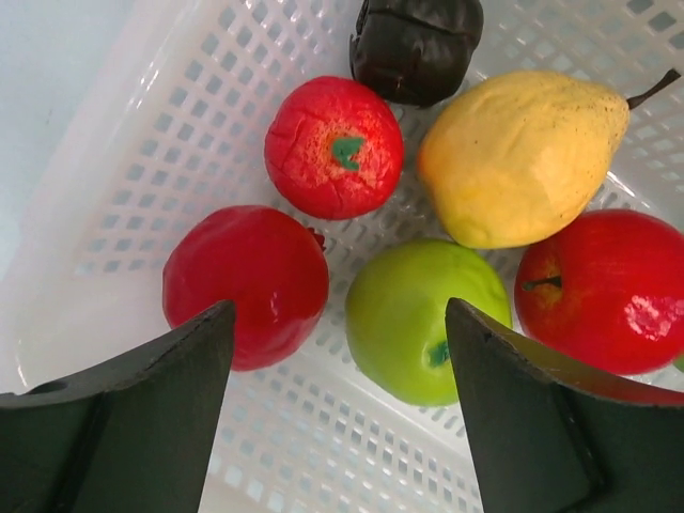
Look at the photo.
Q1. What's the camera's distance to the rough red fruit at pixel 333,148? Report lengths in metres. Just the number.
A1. 0.165

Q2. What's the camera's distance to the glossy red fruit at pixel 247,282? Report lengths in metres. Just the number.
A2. 0.165

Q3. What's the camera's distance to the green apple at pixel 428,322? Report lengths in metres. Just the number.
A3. 0.168

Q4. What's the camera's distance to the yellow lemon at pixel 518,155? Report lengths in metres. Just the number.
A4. 0.163

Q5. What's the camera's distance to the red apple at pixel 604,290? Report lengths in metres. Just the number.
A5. 0.174

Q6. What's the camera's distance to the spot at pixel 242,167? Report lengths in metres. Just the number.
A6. 0.205

